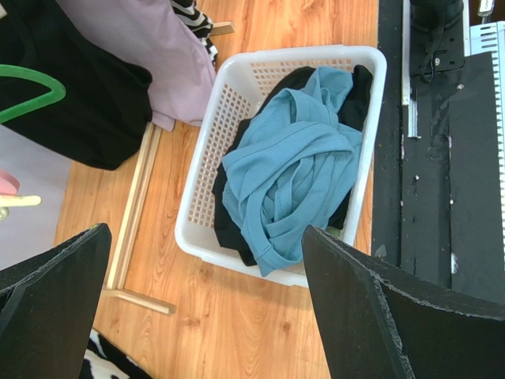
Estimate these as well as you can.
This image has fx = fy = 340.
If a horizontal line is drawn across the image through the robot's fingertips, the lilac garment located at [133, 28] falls above it.
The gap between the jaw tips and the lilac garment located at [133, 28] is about 14.9 in.
